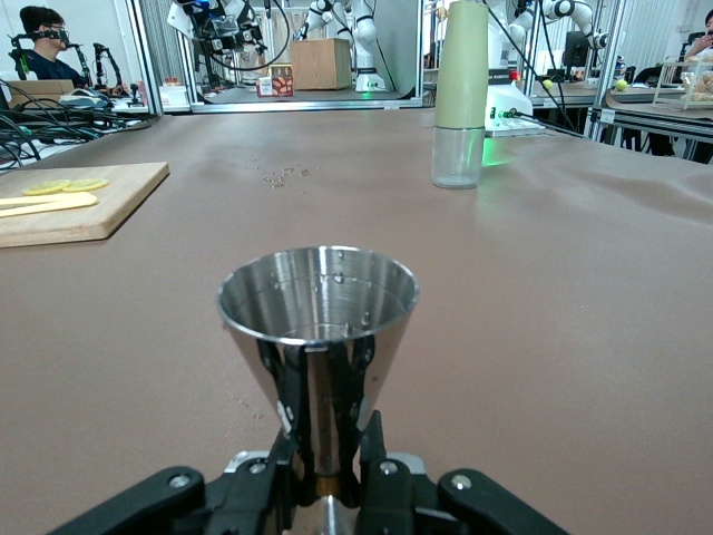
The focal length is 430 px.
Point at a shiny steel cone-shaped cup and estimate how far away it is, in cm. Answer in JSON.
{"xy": [315, 317], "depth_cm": 12.3}
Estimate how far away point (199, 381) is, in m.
0.249
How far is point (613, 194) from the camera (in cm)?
58.1
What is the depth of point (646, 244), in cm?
42.2
